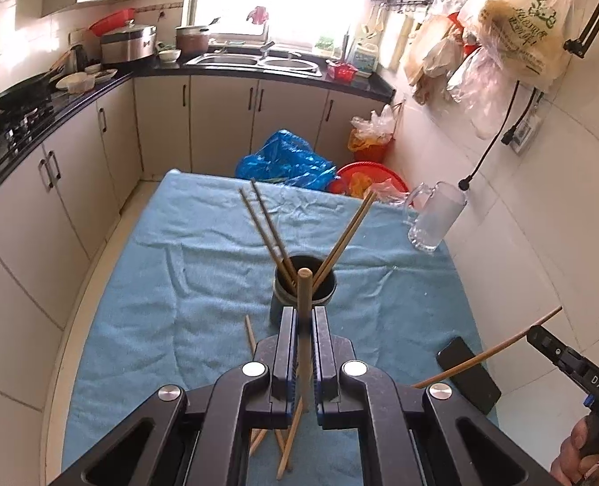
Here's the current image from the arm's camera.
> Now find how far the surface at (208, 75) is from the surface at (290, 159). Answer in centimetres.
75.7
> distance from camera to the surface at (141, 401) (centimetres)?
27.6
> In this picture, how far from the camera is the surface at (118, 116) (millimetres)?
1098
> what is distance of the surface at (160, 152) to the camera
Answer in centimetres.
149.2
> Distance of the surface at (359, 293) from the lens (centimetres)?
47.7
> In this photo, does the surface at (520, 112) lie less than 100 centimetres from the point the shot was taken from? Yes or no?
Yes
